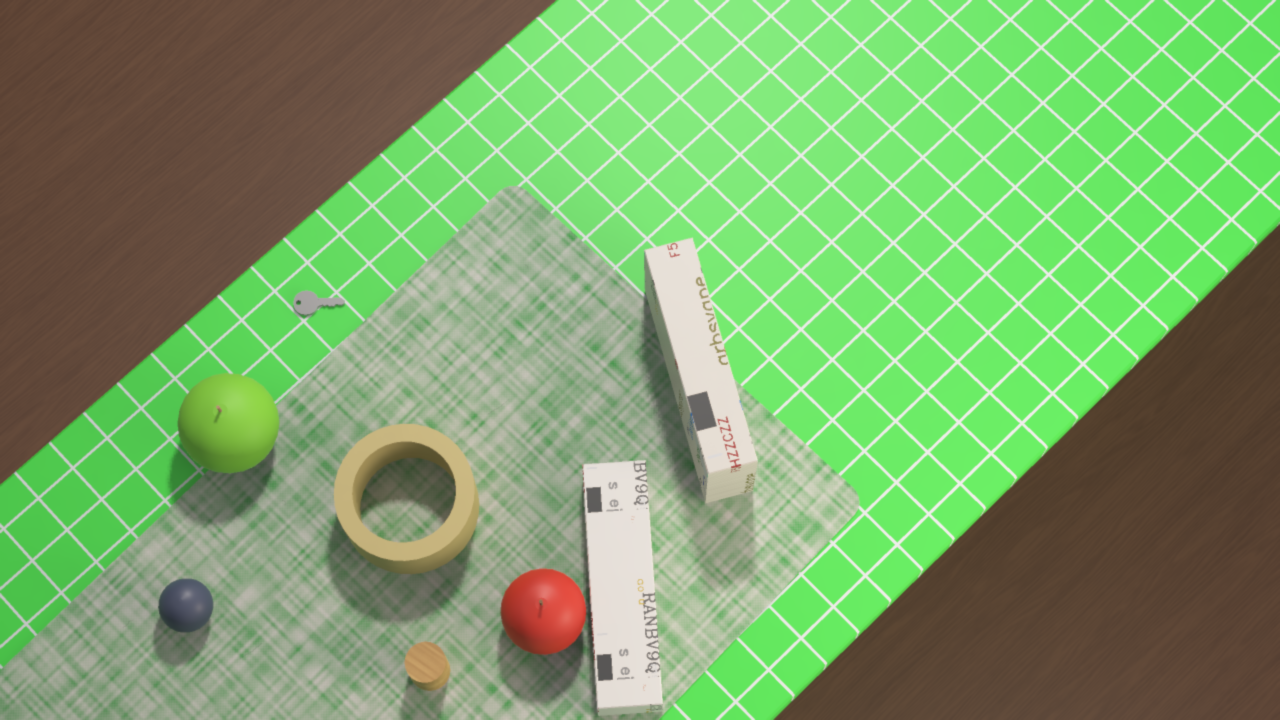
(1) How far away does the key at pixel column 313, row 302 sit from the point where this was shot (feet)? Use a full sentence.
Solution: The key at pixel column 313, row 302 appears at a camera distance of 5.9 ft.
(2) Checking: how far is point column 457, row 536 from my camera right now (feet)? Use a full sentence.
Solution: The distance between the lens and point column 457, row 536 is 5.6 ft.
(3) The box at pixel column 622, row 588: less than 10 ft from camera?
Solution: Yes
